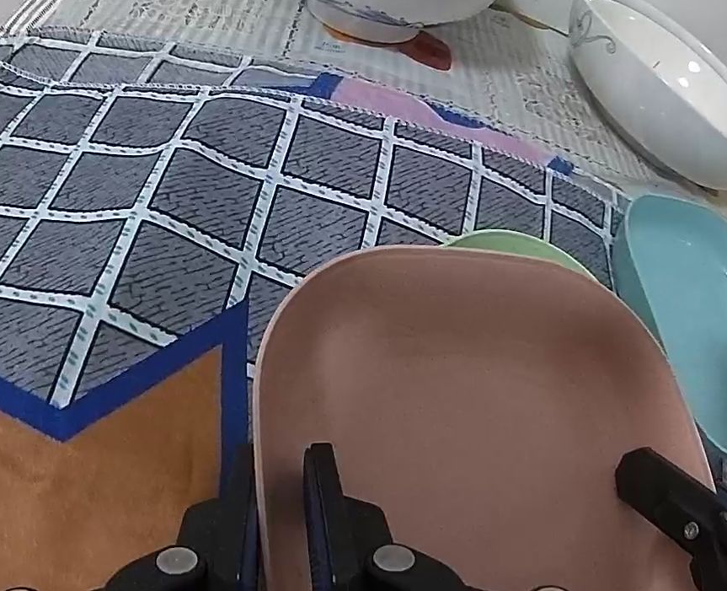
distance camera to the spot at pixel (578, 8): 29.7 centimeters.
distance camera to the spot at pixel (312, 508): 9.3 centimeters.
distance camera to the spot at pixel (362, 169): 21.3 centimeters.
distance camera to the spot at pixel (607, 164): 30.0 centimeters.
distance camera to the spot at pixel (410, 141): 22.7 centimeters.
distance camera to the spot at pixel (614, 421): 16.2 centimeters.
